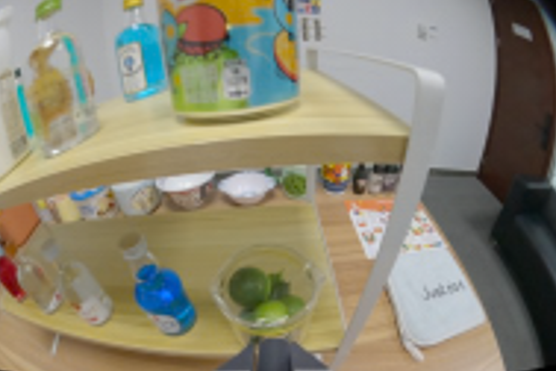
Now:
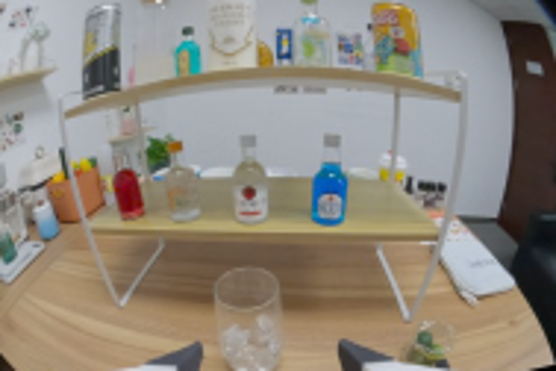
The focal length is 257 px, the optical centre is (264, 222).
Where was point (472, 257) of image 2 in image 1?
[431, 281]
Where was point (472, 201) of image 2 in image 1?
[448, 154]
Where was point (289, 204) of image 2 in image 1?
hidden
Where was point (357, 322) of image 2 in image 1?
out of view
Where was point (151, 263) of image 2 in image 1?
hidden
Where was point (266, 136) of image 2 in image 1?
hidden
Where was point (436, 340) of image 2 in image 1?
out of view
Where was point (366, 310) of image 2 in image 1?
out of view
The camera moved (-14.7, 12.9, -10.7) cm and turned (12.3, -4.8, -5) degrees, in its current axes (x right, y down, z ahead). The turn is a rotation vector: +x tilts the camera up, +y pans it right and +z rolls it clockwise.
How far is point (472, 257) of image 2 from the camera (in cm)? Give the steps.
Same point in image 1: (431, 281)
Lens distortion: too large to triangulate
Depth: about 42.3 cm
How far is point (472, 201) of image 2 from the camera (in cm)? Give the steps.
Same point in image 1: (448, 154)
Lens distortion: too large to triangulate
Depth: about 202.3 cm
